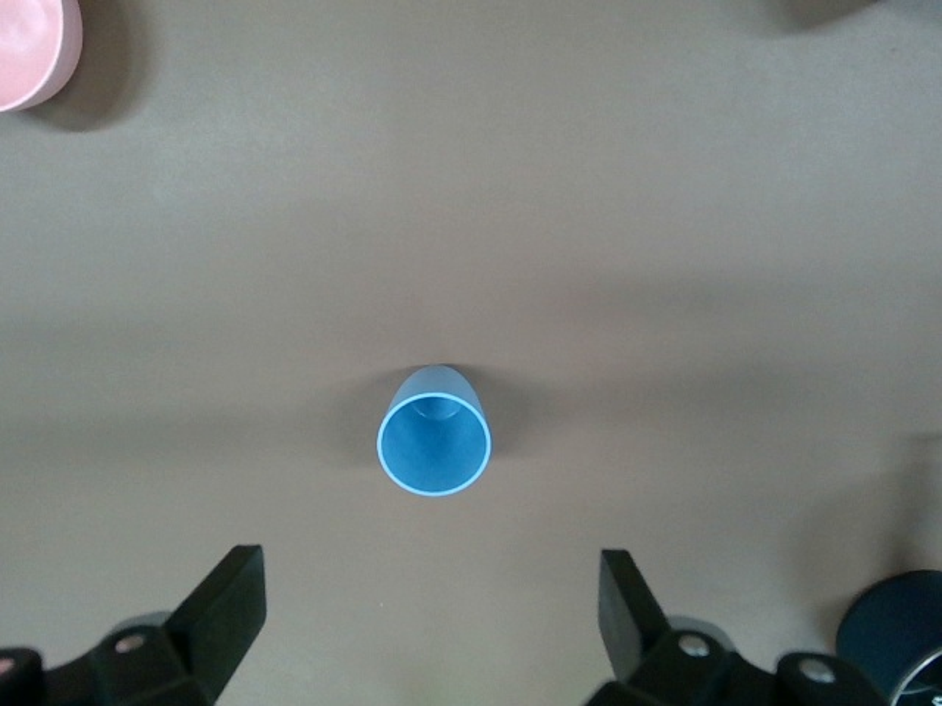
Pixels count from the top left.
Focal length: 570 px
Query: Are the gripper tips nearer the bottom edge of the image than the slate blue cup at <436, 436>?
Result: Yes.
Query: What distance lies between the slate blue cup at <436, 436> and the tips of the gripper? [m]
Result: That's about 0.319m.
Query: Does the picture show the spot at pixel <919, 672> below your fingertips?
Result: Yes.
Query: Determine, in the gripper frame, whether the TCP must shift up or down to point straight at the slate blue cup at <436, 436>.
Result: It's down in the gripper's frame.
